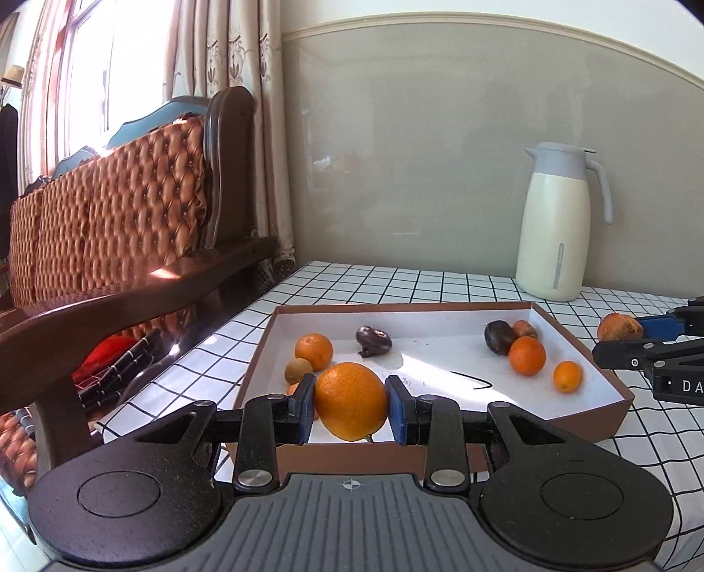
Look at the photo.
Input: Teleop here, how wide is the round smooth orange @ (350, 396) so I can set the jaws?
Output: 0.029 m
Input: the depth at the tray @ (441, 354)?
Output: 0.361 m
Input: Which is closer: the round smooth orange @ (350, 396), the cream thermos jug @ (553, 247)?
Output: The round smooth orange
